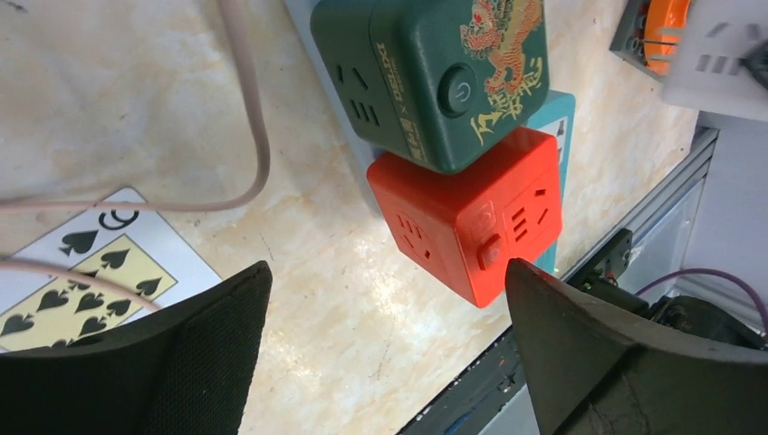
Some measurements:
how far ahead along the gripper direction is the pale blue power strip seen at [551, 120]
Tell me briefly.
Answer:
About 12.2 cm.
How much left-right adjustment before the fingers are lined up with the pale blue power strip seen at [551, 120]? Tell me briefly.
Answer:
Just about 10.0 cm right.
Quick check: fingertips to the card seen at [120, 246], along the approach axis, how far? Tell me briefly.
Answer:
1.0 cm.
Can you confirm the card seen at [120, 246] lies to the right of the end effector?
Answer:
No
